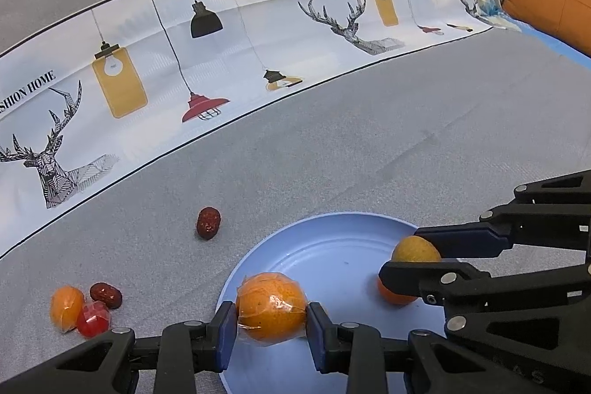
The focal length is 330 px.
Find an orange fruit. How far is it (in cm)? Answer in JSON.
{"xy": [272, 302], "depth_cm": 15.4}
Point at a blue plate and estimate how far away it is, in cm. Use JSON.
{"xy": [335, 254], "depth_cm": 28.4}
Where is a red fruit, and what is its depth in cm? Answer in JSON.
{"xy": [94, 318], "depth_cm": 24.5}
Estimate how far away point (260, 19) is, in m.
0.513
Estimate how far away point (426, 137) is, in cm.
38.2
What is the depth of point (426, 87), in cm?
47.2
